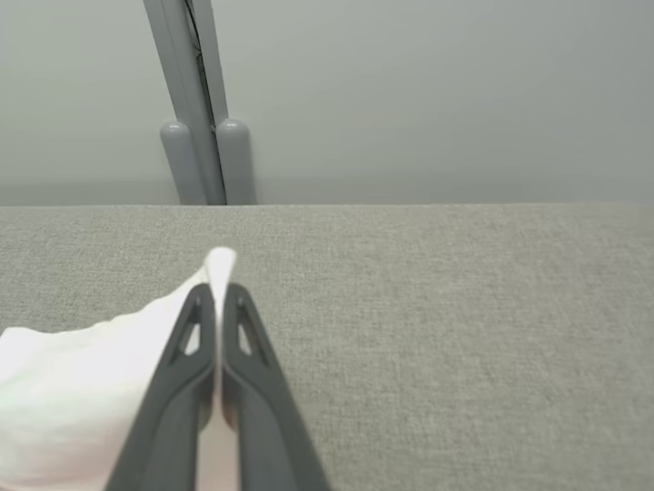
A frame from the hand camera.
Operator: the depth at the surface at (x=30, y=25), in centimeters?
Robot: 41.8 centimetres
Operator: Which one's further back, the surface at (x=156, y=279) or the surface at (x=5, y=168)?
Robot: The surface at (x=5, y=168)
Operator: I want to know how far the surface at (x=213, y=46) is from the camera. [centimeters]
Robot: 45.7 centimetres
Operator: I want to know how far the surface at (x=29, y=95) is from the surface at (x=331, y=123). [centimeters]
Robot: 36.4 centimetres
